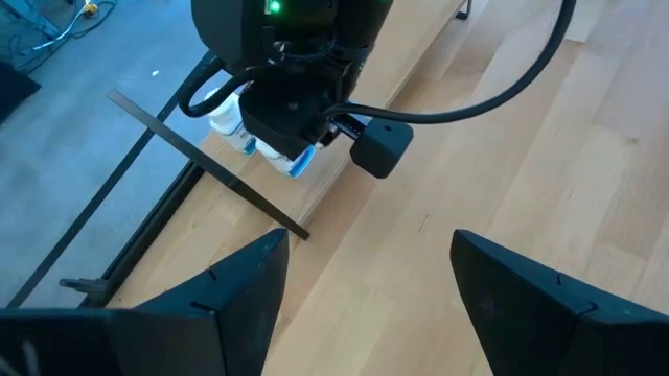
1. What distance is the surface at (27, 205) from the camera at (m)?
About 1.794 meters from the camera.
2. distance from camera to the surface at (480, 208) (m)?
0.388 meters from the camera.
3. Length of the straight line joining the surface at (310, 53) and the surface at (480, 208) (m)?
About 0.261 meters.
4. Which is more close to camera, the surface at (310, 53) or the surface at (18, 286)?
the surface at (310, 53)
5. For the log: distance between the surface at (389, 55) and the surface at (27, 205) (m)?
About 2.203 meters, straight-line.
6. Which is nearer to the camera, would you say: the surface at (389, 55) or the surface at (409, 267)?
The surface at (409, 267), I think.
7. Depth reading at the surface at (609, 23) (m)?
The depth is 0.438 meters.
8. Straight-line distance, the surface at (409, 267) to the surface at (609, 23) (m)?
Best guess: 0.415 meters.
